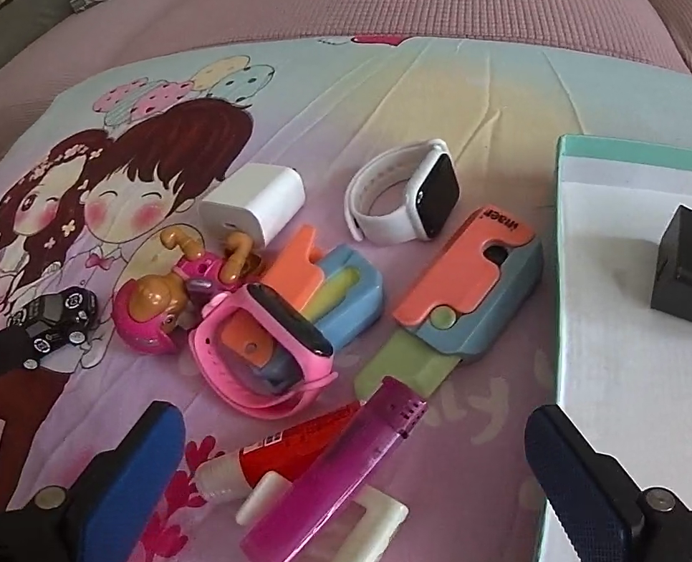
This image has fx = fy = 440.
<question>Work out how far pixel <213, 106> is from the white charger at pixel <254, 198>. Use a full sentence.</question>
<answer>distance from pixel <213, 106> to the white charger at pixel <254, 198> is roughly 162mm</answer>
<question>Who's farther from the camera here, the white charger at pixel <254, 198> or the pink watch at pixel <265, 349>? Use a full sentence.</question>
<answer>Of the white charger at pixel <254, 198> and the pink watch at pixel <265, 349>, the one with the larger depth is the white charger.</answer>
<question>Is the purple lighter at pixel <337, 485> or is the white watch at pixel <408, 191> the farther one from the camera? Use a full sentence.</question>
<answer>Between the white watch at pixel <408, 191> and the purple lighter at pixel <337, 485>, the one that lies farther from the camera is the white watch.</answer>
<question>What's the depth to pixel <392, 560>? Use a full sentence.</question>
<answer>The distance between the lens and pixel <392, 560> is 140mm.</answer>
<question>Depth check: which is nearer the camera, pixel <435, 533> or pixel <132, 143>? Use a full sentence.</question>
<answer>Between pixel <435, 533> and pixel <132, 143>, the lens is nearest to pixel <435, 533>.</answer>
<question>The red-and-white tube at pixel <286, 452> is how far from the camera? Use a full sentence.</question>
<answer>Measured from the camera, the red-and-white tube at pixel <286, 452> is 152mm away.</answer>
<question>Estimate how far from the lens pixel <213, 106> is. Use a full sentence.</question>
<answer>The estimated depth of pixel <213, 106> from the camera is 325mm.</answer>
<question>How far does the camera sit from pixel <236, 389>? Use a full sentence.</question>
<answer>The scene depth at pixel <236, 389> is 186mm.</answer>
